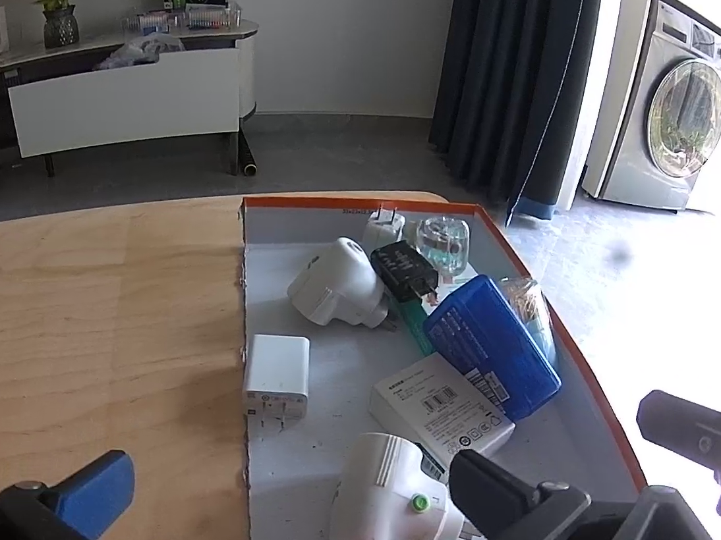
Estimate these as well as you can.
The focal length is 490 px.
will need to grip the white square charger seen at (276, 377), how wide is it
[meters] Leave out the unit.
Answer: 0.038
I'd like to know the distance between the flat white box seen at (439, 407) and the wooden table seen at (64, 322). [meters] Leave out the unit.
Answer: 0.288
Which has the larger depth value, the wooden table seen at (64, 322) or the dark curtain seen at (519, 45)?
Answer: dark curtain
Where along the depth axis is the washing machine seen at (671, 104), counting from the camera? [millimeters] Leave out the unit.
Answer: 1188
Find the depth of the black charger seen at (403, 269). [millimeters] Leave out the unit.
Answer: 346
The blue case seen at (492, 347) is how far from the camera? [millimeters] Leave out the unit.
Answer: 273
